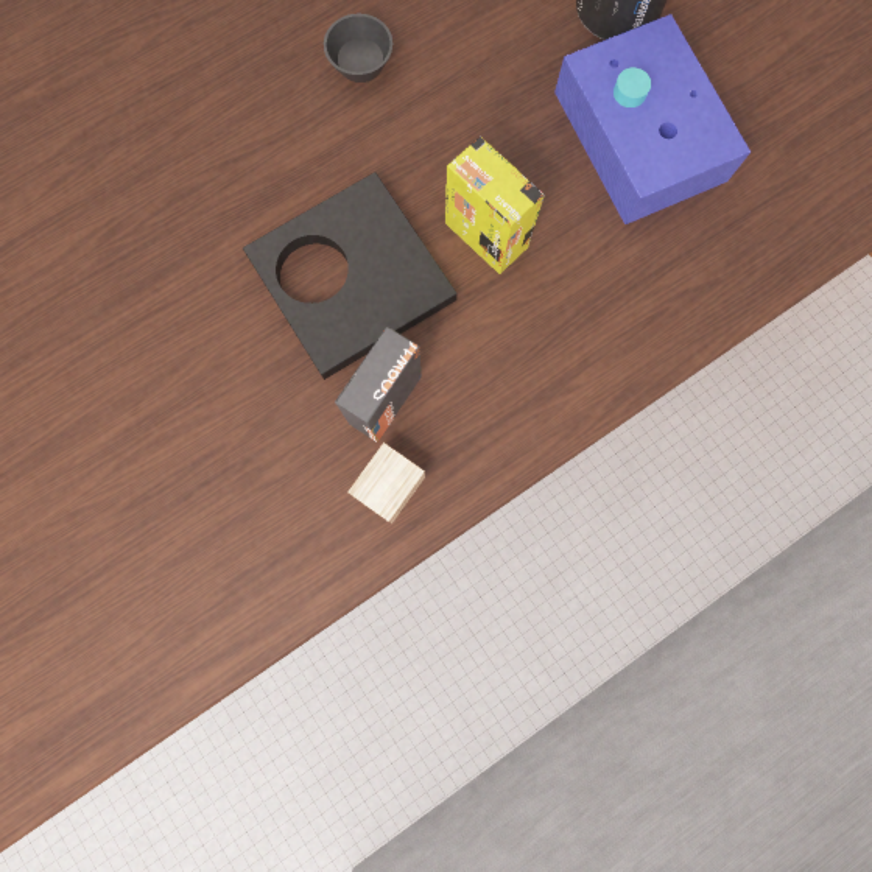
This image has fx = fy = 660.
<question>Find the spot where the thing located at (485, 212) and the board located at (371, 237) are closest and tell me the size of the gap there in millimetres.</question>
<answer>25 mm</answer>
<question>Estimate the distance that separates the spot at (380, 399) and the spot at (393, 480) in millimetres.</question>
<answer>59 mm</answer>
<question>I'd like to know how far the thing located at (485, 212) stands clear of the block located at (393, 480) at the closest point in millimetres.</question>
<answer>151 mm</answer>
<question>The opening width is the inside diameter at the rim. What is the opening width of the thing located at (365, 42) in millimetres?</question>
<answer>47 mm</answer>
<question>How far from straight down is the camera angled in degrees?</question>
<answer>10°</answer>
